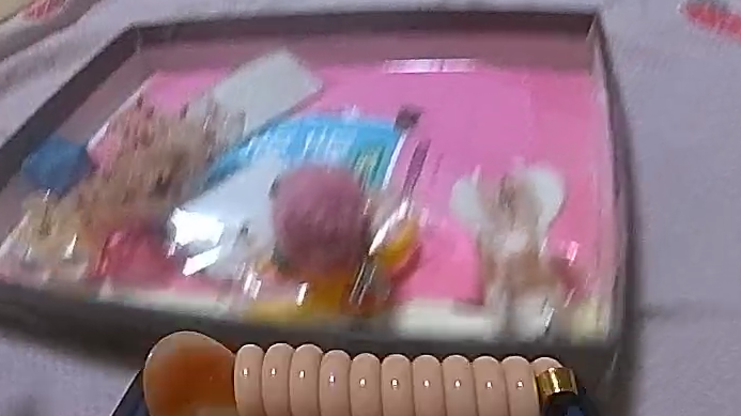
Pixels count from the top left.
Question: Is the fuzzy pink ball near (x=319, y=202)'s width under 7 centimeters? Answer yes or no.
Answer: yes

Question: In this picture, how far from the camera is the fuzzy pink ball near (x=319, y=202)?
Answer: Around 0.221 meters.

